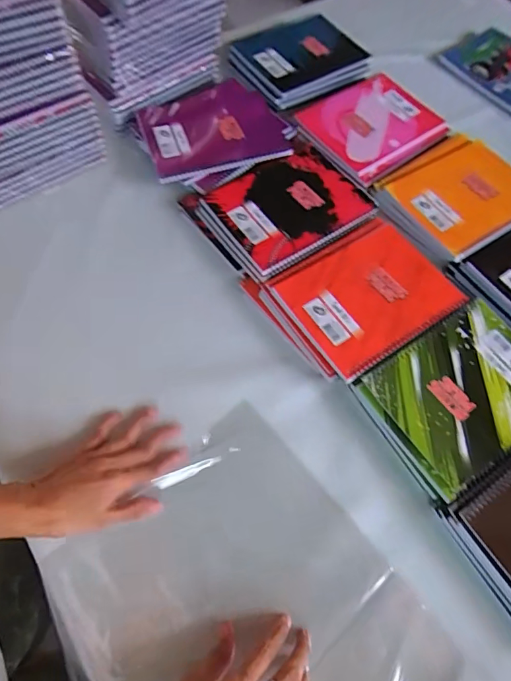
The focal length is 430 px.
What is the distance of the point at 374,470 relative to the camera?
0.472m

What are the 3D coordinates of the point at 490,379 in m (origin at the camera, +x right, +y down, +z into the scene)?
(0.272, 0.045, 0.500)

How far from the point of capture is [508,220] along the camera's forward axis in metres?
0.615

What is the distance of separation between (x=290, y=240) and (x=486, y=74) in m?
0.602

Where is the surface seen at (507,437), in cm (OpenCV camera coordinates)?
(27.3, 10.6, 46.9)

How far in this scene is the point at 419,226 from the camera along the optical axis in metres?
0.605

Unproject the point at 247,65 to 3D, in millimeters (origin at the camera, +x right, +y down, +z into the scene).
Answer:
(-13, -476, 749)

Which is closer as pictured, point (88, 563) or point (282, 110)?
point (88, 563)

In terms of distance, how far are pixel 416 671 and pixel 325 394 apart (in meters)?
0.277

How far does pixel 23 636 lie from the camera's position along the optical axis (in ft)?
1.605

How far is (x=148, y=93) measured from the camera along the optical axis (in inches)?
26.48

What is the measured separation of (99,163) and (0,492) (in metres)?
0.490

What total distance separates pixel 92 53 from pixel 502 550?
2.620 ft

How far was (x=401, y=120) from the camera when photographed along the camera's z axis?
703 mm

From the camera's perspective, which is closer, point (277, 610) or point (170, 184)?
point (277, 610)

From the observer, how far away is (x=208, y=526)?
1.462ft

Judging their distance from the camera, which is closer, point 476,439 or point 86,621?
point 86,621

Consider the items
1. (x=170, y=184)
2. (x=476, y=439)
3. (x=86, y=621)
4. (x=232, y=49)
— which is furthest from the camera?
(x=232, y=49)

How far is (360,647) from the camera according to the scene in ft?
1.400

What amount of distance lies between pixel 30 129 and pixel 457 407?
24.44 inches

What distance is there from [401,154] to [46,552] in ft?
2.288

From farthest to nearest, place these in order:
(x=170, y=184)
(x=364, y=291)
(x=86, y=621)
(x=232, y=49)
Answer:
(x=232, y=49) → (x=170, y=184) → (x=364, y=291) → (x=86, y=621)

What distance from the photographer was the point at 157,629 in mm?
401
